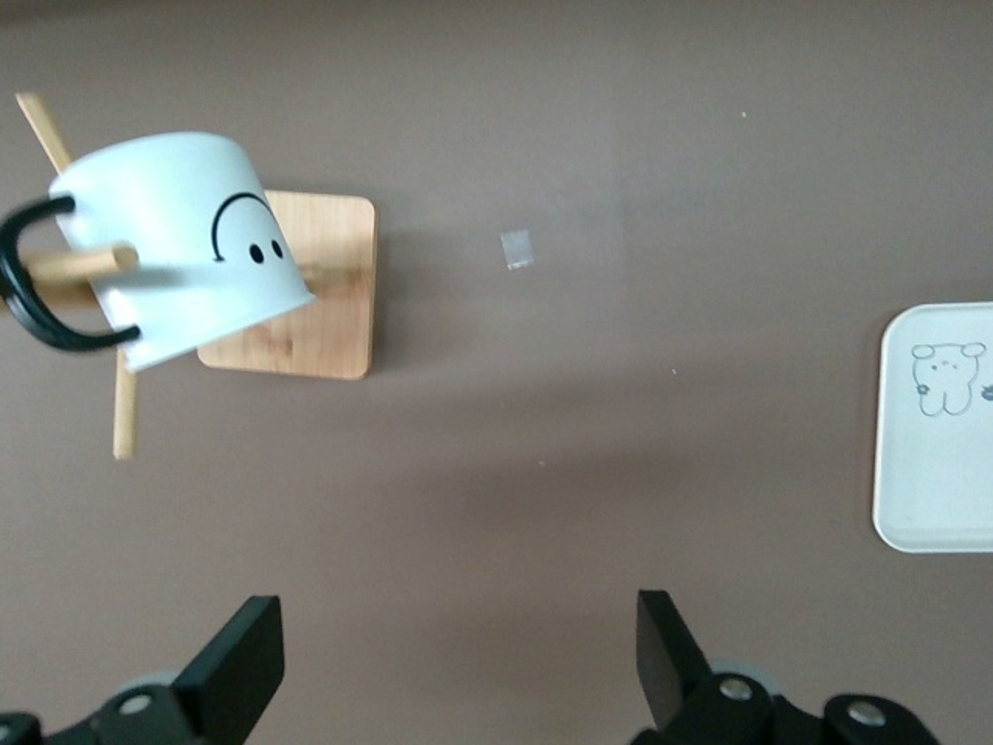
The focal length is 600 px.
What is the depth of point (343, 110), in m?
0.516
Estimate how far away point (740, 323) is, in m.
0.520
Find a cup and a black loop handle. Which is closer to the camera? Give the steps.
Cup: pixel (177, 194), depth ≈ 26.7 cm
Black loop handle: pixel (22, 298), depth ≈ 23.2 cm
Compare the depths: 23.2 < 26.7
Closer: black loop handle
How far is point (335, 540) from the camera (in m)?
0.577
